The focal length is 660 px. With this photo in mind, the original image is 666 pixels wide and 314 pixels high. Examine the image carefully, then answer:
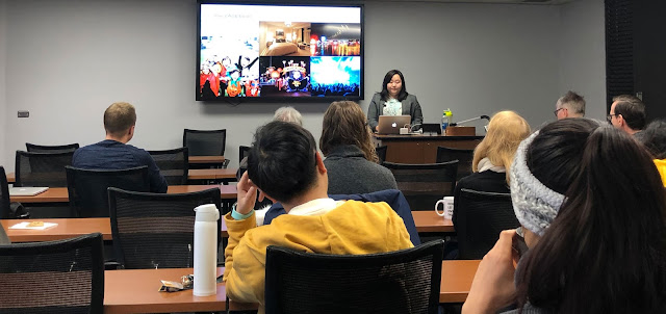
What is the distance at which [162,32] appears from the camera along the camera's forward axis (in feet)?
27.4

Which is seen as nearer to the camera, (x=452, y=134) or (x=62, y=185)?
(x=62, y=185)

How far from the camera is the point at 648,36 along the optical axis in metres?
6.48

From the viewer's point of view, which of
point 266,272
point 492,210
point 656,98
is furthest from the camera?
point 656,98

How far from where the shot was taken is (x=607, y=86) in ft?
23.6

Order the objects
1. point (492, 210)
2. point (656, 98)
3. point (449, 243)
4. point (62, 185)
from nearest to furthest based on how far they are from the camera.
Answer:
point (492, 210) < point (449, 243) < point (62, 185) < point (656, 98)

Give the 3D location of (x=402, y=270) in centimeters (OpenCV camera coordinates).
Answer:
(18, 29, 169)

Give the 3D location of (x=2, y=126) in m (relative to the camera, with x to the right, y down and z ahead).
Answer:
(-4.07, -0.38, 8.17)

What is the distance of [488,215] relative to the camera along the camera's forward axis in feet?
9.34

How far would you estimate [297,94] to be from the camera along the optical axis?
27.5 ft

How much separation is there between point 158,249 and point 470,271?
137cm

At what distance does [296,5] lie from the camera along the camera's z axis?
27.1 feet

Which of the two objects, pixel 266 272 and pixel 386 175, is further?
pixel 386 175

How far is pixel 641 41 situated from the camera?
6543mm

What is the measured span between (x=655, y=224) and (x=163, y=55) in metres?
8.00

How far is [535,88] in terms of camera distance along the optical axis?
30.4ft

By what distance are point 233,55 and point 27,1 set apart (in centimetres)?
258

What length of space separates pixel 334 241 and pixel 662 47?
5.76 meters

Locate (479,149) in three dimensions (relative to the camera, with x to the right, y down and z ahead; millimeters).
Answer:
(720, -38, 3266)

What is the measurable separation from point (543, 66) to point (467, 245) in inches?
274

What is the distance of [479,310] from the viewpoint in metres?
1.19

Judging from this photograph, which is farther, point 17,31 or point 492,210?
point 17,31

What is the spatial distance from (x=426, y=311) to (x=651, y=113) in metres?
5.54
